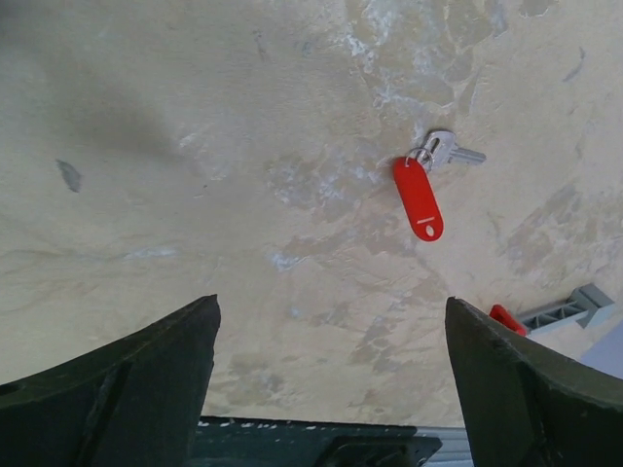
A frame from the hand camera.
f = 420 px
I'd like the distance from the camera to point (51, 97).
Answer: 0.158m.
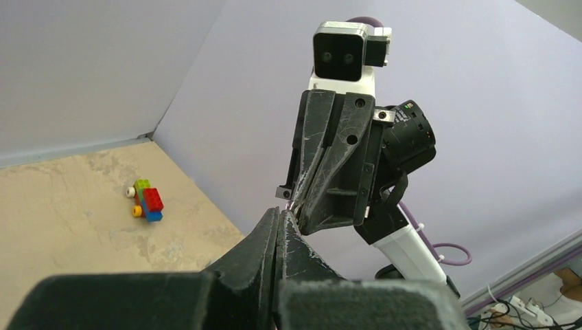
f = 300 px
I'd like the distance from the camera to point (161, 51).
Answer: 0.797m.
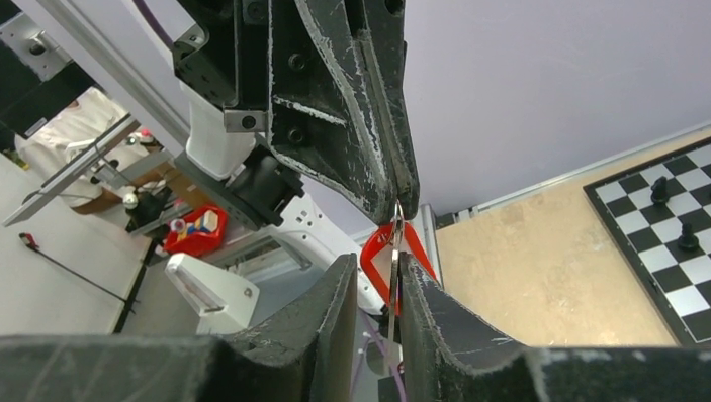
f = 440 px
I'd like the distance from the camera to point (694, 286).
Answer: 0.536m.
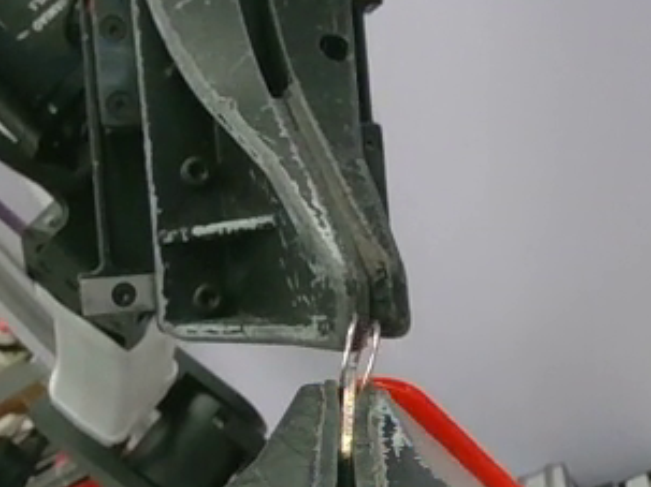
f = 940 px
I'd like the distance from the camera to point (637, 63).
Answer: 0.706m.
